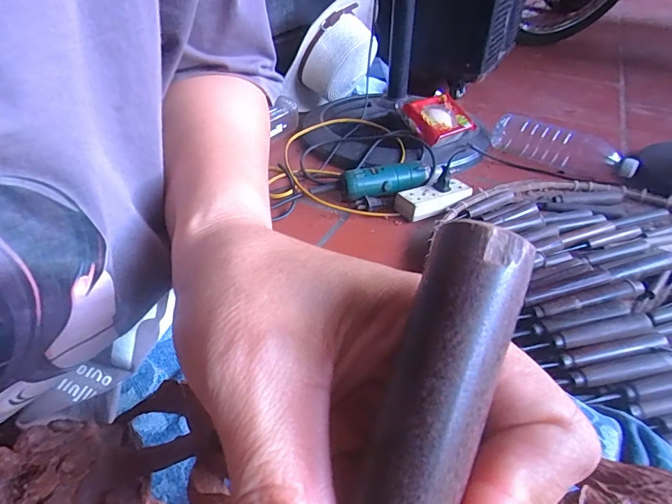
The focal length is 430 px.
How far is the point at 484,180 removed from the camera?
2.580ft

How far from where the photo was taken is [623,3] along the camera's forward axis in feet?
5.829

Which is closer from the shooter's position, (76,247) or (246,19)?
(76,247)

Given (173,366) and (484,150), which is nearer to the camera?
(173,366)

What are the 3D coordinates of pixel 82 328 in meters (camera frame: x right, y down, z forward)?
(-0.087, 0.026, 0.147)

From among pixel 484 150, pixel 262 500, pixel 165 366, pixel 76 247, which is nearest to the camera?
pixel 262 500

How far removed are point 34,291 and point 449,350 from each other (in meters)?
0.116

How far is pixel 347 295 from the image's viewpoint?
0.348 ft

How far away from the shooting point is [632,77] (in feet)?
3.783

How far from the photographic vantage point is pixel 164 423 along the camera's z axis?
22.9 cm

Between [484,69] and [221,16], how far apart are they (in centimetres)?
93.1

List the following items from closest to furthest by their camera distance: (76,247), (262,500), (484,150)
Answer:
(262,500)
(76,247)
(484,150)

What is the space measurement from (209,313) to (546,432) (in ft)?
0.249

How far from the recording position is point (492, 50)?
1027 mm

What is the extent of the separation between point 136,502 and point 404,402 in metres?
0.155

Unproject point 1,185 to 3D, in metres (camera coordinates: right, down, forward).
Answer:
(-0.087, -0.017, 0.111)

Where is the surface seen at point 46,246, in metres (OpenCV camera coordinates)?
(-0.084, -0.002, 0.124)

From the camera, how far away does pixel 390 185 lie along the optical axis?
708 millimetres

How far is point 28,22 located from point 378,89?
1106mm

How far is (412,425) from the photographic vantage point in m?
0.076

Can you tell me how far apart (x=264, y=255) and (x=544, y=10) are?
2.021 m

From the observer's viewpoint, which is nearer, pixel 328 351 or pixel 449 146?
pixel 328 351

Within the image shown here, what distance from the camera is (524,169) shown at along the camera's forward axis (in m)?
0.812
